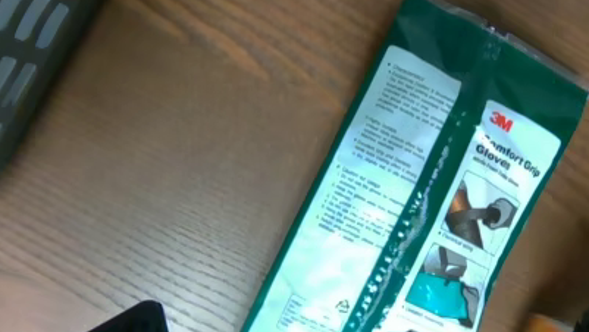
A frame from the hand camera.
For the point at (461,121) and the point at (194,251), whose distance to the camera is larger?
point at (194,251)

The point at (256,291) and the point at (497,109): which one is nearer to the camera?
point at (497,109)

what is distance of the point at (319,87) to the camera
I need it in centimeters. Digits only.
32.4

